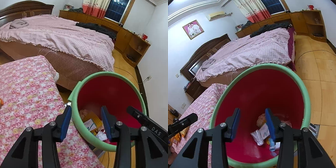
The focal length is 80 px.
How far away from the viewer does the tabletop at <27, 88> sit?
186 mm.

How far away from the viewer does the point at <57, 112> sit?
170 mm.

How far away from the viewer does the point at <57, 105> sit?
181 mm.

